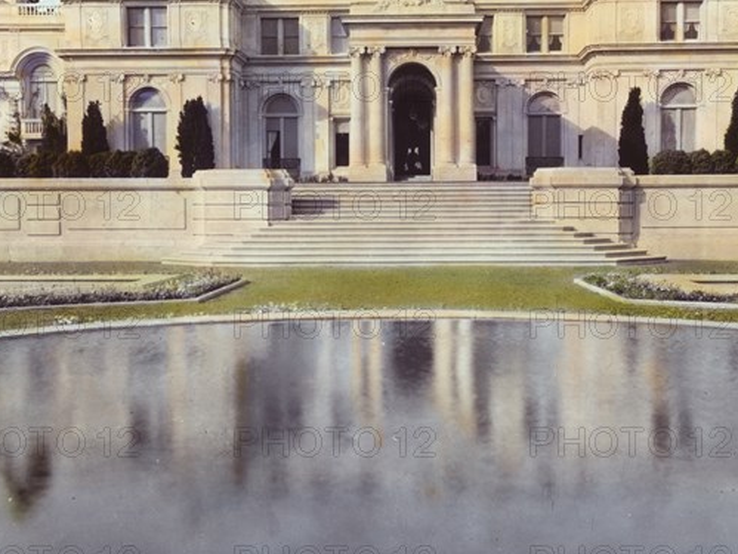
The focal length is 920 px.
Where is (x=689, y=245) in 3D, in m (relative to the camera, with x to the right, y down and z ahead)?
(10.60, -1.05, 30.41)

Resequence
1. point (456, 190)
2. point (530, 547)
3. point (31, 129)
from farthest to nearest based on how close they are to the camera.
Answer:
1. point (31, 129)
2. point (456, 190)
3. point (530, 547)

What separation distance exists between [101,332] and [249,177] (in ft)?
51.0

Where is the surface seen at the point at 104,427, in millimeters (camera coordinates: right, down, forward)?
(-2733, 1550, 9595)

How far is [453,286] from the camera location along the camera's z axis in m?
21.6

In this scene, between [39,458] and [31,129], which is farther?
[31,129]

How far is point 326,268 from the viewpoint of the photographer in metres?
25.9

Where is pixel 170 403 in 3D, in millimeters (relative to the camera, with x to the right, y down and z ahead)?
(-2247, 1434, 10526)

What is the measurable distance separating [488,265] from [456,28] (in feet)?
59.7

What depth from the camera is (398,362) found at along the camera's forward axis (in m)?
12.8

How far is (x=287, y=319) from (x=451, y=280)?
7.24m

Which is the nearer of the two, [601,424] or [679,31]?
[601,424]

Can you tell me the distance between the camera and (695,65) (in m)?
45.0

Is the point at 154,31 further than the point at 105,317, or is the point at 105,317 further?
the point at 154,31

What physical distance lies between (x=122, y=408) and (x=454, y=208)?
22297 mm

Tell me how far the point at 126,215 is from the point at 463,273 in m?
12.5

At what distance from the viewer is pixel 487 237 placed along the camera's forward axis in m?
28.3

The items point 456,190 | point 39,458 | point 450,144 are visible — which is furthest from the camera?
point 450,144

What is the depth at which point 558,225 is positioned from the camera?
96.4 feet

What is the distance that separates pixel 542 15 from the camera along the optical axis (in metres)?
48.3

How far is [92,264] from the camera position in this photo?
96.3 ft

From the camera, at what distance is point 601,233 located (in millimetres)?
30251

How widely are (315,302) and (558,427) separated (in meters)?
9.95
